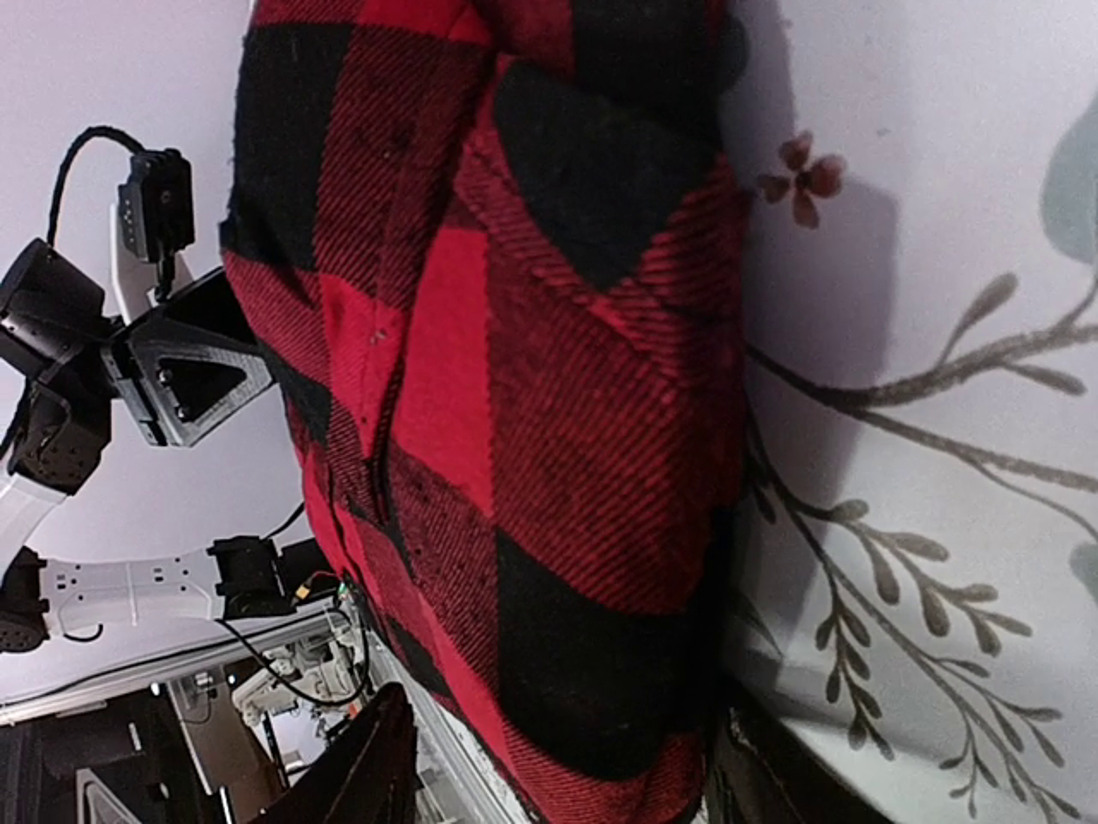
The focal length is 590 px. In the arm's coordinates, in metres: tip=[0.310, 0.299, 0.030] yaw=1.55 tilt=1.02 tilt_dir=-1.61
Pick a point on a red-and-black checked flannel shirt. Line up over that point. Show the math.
Red-and-black checked flannel shirt: at (482, 239)
Going straight down, the gripper lands at: (560, 708)
Error right in the picture ≈ -0.004 m
Error up in the picture ≈ 0.078 m
Picture right, in the arm's axes = (cos(yaw), sin(yaw)) = (cos(1.55), sin(1.55)) = (0.021, 1.000)
Picture up, in the arm's axes = (-sin(yaw), cos(yaw)) = (-1.000, 0.021)
Move = error right * picture right + error up * picture up = -0.004 * (0.021, 1.000) + 0.078 * (-1.000, 0.021) = (-0.078, -0.002) m
Goal = tip + move = (0.310, 0.299) + (-0.078, -0.002) = (0.232, 0.297) m
Length of the move = sqrt((-0.078)^2 + (-0.002)^2) = 0.078 m
Already lined up (within 0.02 m)? 0.078 >= 0.02, so no
